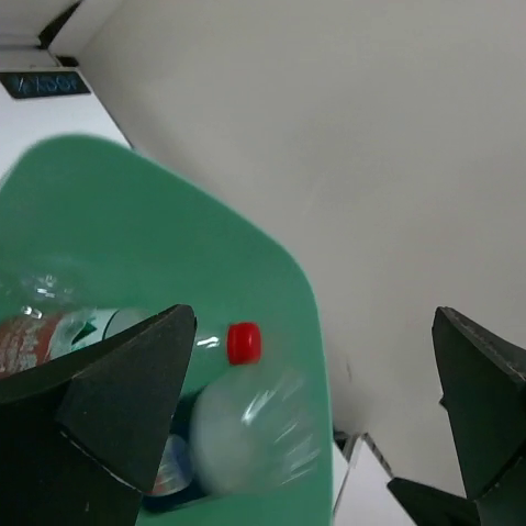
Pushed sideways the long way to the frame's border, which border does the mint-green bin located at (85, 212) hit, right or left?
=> right
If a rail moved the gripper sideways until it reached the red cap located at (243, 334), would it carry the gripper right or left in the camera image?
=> left
